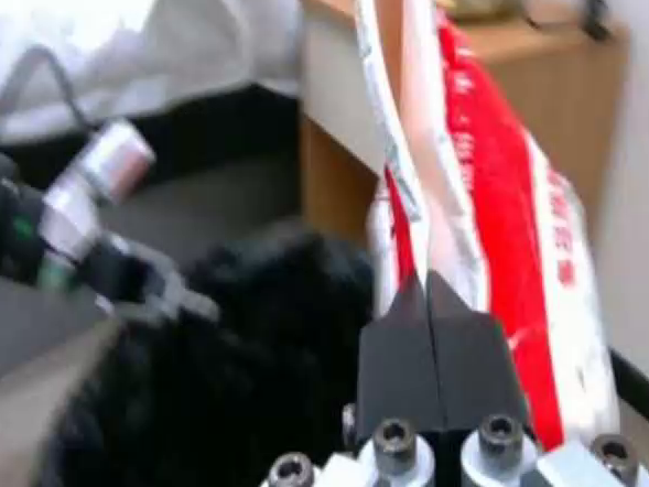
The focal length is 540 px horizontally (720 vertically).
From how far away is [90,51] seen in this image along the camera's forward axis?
0.77 meters

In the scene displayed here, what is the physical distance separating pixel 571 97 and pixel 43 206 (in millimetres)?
606

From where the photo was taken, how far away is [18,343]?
36.22 inches

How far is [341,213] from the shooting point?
1.04m

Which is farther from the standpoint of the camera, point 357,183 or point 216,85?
point 357,183

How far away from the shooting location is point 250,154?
1048mm

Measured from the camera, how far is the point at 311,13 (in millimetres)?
840

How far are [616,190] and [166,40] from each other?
2.250 ft

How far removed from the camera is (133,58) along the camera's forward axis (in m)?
0.80

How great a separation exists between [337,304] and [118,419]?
176 mm

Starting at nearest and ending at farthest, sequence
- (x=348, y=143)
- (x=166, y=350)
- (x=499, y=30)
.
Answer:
1. (x=166, y=350)
2. (x=499, y=30)
3. (x=348, y=143)

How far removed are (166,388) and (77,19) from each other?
49.0cm

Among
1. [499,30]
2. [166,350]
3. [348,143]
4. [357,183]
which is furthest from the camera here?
[357,183]

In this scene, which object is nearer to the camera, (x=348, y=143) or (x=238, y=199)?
(x=348, y=143)

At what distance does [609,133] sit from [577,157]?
67 millimetres

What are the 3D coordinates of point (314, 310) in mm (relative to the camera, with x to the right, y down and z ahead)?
(-7, 42, 460)

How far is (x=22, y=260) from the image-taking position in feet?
1.23

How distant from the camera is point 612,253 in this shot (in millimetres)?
816

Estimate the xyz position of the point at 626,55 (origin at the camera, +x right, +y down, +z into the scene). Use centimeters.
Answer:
(42.1, -19.7, 71.5)

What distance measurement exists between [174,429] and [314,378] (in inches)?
4.52

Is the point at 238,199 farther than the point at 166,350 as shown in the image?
Yes

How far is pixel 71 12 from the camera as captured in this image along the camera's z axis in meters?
0.75

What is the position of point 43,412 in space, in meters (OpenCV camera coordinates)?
(-0.425, 0.194, 0.873)
